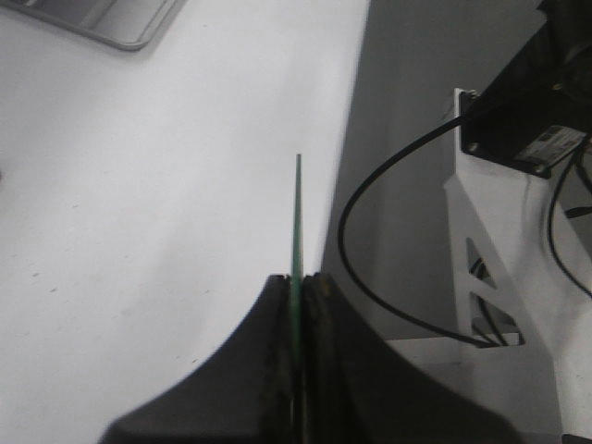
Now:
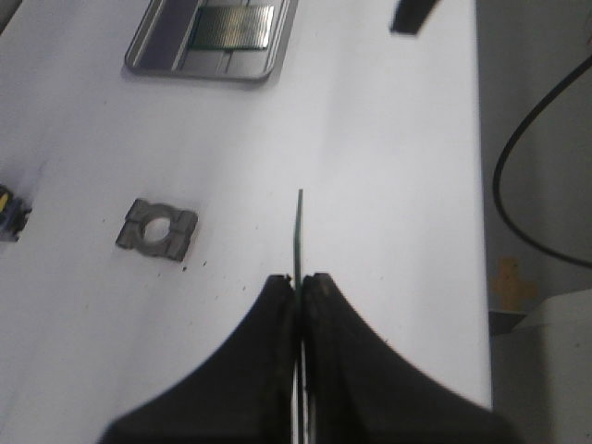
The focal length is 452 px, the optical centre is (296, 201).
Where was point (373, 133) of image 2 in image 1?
[239, 140]
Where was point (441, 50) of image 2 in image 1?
[323, 83]
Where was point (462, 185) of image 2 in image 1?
[313, 214]
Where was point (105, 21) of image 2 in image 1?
out of view
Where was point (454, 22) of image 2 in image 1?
[340, 62]
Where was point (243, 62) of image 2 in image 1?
[117, 24]
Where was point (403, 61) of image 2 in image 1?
[286, 81]
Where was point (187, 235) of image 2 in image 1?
out of view
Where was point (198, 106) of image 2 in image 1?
[45, 54]
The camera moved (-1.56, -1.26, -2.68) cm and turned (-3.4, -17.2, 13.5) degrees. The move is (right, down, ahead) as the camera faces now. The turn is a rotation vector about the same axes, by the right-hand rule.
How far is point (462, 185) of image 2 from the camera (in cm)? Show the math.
Match in image 1: (313, 214)
Lens distortion: small
Corrected for the turn = (313, 214) rotated by (3.4, 17.2, -13.5) degrees = (453, 166)
Shift in y = 166 - 185 = -19 px
Pixels from centre = 166 - 201 = -35 px
Depth = (focal length * move down - pixels from centre * move ahead) / shift = (452 * (-1.26) - (-35) * (-2.68)) / (-19) = (-569.52 - 93.8) / (-19) = -663.32 / (-19) = 34.9 cm
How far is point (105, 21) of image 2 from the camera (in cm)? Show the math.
Match in image 1: out of view, so can't triangulate
Depth by eye ~ 48.8 cm
